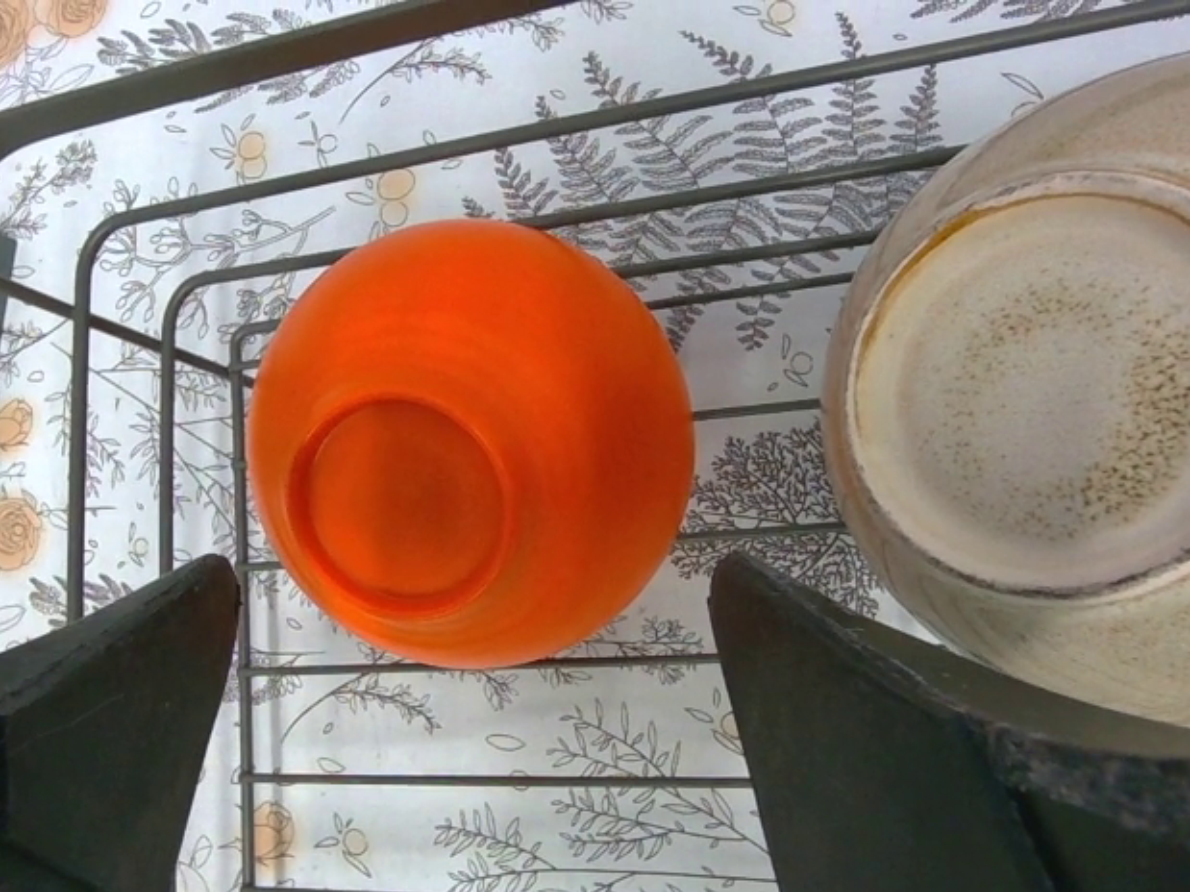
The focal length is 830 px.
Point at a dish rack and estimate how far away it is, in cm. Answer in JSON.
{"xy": [41, 123], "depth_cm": 16.8}
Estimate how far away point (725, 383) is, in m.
0.234
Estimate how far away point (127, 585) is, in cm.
28.1
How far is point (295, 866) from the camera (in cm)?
25.3
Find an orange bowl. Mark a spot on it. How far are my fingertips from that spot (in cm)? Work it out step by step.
Where the fingertips would meet: pixel (472, 573), depth ≈ 14.9 cm
Orange bowl: pixel (471, 433), depth ≈ 15.7 cm
Forward = object depth - fingertip depth = 15.7 - 14.9 = 0.8 cm
Right of the fingertips ≈ 0.0 cm
Down from the fingertips ≈ -2.5 cm
Total distance = sqrt(forward^2 + right^2 + down^2) = sqrt(0.8^2 + 0.0^2 + (-2.5)^2) = 2.6 cm
